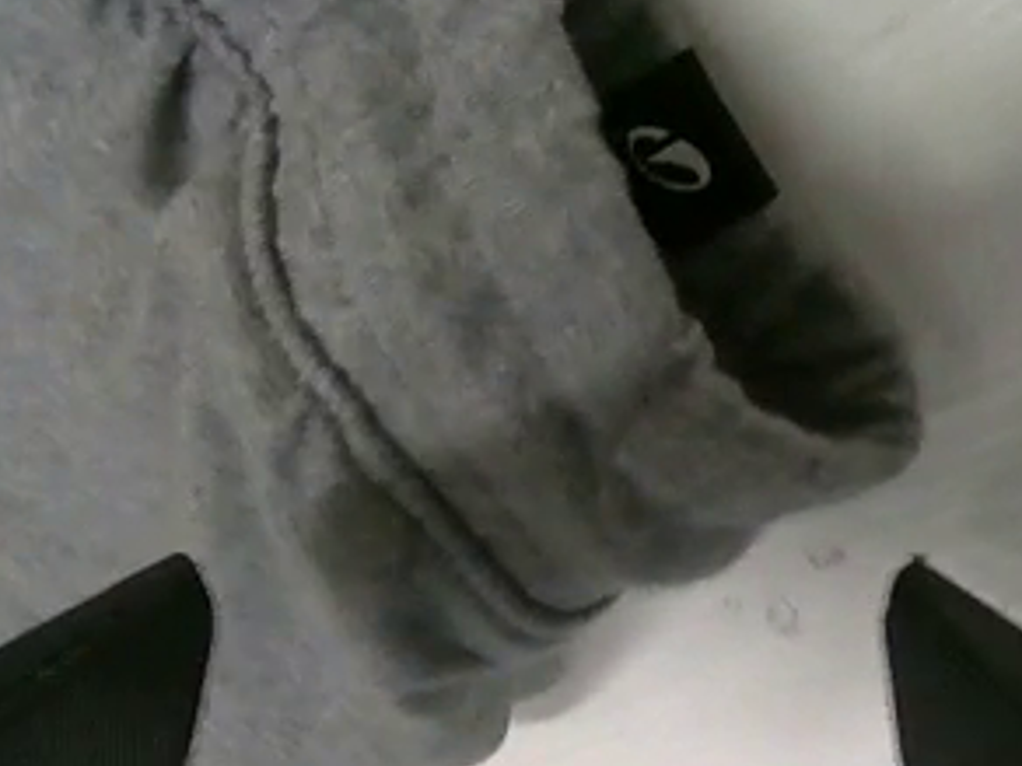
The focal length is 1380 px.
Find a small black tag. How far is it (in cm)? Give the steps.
Pixel: (698, 176)
Edges: (637, 81), (724, 229)
Span in the image = √((724 - 637)² + (229 - 81)²) = 172 px
Real span ≈ 1.8 cm
Depth = focal length × real span / span in the image = 1380 × 1.8 / 172 = 14.4 cm
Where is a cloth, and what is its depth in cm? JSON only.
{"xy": [47, 166], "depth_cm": 18.0}
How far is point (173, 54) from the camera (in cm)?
15.7
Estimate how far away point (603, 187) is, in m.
0.130
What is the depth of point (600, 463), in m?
0.147
